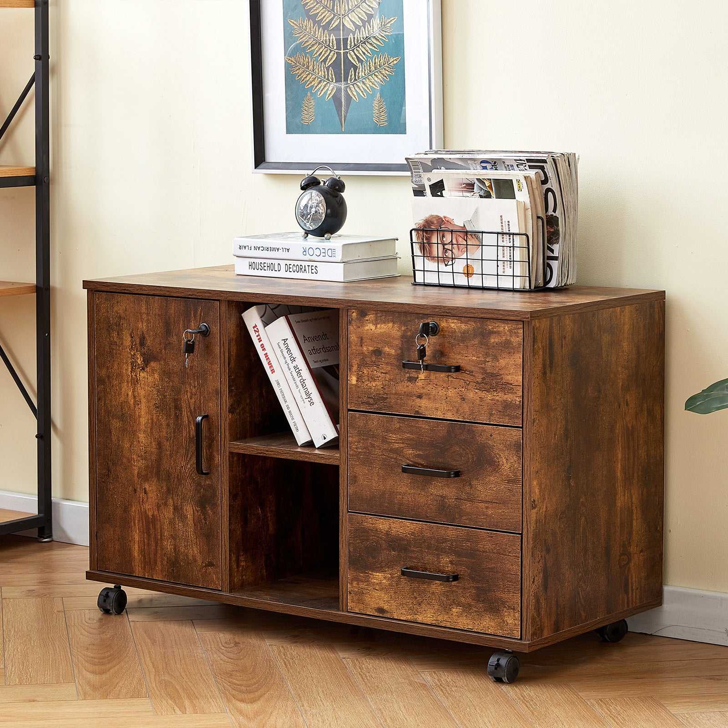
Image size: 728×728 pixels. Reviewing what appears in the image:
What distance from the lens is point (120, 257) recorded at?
506cm

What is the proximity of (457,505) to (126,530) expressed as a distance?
2.98ft

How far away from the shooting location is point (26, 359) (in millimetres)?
5325

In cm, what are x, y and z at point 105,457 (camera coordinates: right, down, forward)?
(-51, 19, 418)

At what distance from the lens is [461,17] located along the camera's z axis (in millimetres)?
4166

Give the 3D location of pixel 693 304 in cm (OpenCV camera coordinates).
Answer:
(60, -11, 385)

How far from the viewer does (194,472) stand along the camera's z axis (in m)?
3.97

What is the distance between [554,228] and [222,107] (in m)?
1.30

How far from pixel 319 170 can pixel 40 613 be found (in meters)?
1.10

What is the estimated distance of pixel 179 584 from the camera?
405 centimetres

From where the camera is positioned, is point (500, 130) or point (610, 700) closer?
point (610, 700)

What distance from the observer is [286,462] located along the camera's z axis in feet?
13.7

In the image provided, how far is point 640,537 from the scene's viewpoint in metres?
3.86

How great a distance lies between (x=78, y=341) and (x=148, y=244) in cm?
36

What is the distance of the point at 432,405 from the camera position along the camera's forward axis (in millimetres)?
3494

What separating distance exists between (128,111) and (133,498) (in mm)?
1207

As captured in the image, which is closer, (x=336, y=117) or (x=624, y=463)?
(x=624, y=463)

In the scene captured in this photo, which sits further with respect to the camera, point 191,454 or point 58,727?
point 191,454

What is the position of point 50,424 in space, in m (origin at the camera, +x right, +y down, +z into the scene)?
(-0.78, 0.15, 5.20)

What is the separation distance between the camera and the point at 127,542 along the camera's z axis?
13.6ft

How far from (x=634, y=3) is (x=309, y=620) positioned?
4.44ft
